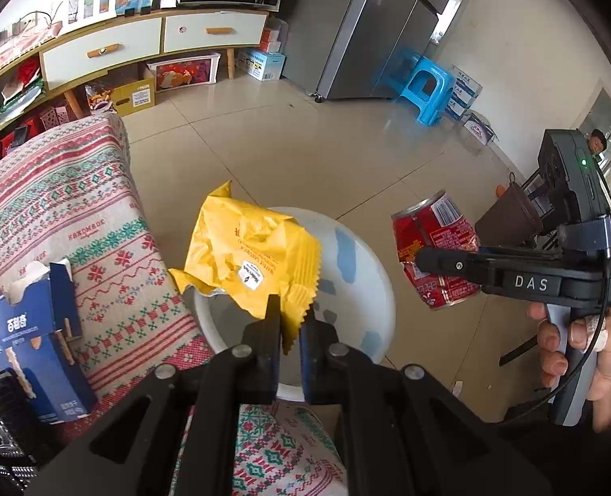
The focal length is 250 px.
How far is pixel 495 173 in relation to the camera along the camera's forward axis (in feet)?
5.447

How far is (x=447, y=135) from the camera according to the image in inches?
60.63

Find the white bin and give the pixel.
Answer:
[364, 269]

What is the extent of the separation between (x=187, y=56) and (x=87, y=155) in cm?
92.4

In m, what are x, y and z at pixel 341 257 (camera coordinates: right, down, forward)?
(0.043, 0.011, 0.288)

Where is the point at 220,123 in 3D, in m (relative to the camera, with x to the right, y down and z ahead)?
(-0.304, -0.457, 0.778)

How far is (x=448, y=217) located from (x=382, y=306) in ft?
0.378

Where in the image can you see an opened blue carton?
[36,341]

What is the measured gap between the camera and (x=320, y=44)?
33.50 inches

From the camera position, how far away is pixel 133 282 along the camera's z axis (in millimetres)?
157

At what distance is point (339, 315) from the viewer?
31.5cm

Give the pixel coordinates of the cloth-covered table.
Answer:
[60, 197]

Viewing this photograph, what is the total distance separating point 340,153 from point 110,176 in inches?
32.21

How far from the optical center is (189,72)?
0.803 metres

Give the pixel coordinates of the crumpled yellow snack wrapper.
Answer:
(252,261)

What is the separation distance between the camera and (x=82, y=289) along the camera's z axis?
0.436 ft

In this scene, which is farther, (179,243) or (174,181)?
(174,181)

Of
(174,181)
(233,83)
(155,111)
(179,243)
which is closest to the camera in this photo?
(179,243)

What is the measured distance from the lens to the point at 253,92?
964mm

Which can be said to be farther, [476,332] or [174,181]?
[476,332]

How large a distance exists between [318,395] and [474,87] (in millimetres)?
3013
